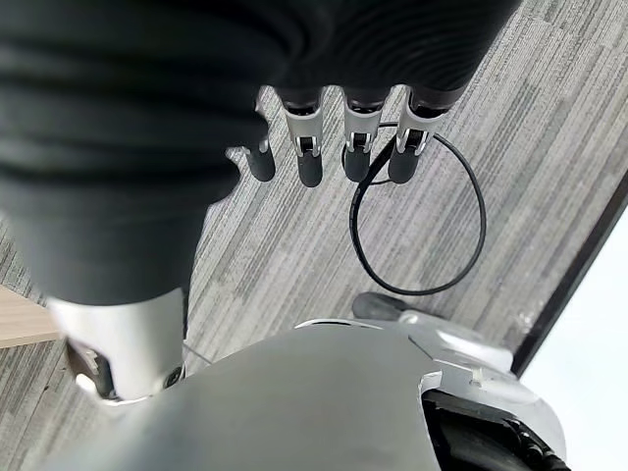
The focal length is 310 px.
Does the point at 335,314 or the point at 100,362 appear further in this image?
the point at 335,314

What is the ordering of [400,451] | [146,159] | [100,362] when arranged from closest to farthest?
1. [146,159]
2. [100,362]
3. [400,451]

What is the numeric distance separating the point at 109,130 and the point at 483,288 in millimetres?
645

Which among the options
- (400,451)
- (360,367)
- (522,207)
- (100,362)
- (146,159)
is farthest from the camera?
(522,207)

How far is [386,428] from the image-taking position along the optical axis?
0.362 feet

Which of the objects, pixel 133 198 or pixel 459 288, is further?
pixel 459 288

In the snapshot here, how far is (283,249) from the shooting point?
2.124ft

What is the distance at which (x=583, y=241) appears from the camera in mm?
542

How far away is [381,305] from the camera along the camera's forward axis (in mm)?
602

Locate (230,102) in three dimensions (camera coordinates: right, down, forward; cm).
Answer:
(-1.3, -2.9, 5.9)

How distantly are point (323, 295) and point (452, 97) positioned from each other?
0.537 m

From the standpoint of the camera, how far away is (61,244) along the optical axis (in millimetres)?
56

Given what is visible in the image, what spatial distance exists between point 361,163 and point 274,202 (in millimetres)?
486

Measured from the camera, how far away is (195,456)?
0.287ft

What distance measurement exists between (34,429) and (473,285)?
3.475 feet

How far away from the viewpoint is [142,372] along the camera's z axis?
78 mm

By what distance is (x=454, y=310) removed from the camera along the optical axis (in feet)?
1.889

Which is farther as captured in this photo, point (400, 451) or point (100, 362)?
point (400, 451)

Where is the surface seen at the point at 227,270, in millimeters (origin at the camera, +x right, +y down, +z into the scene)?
(-152, 41, 669)

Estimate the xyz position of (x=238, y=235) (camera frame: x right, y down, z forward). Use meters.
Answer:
(-0.126, -0.035, 0.668)

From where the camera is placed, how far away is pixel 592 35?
54.1cm

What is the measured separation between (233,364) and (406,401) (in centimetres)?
7.3

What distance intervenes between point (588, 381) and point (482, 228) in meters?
0.299
